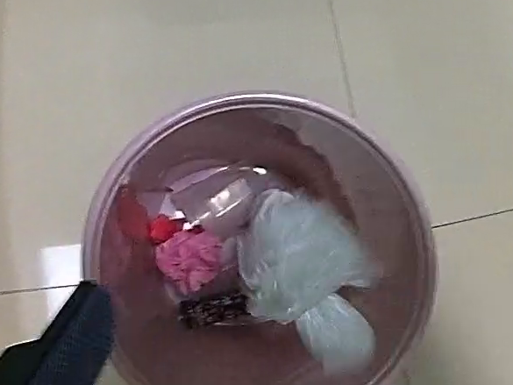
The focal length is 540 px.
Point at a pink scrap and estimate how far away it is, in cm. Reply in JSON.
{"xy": [191, 259], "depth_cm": 43.2}
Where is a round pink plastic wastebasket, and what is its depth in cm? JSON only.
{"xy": [235, 381], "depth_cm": 36.5}
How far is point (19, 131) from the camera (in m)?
0.565
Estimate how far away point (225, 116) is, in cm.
32.8
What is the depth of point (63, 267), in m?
0.540
